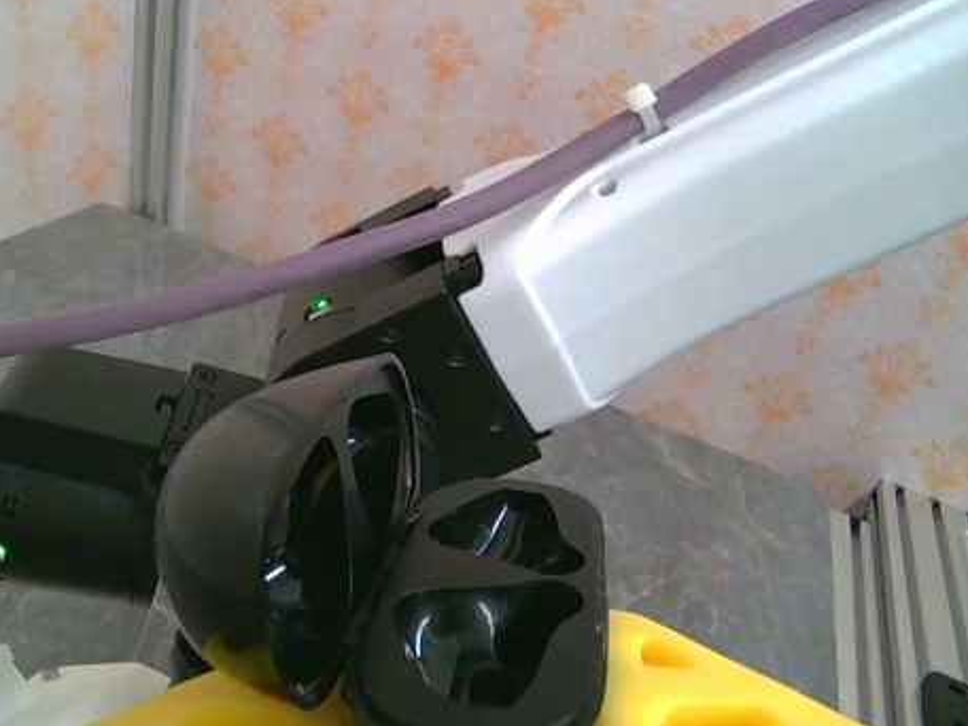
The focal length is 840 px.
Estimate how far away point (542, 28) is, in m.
0.649
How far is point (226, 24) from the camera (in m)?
0.745
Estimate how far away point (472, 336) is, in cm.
20.0
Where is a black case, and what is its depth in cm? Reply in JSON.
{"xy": [310, 567], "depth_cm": 6.8}
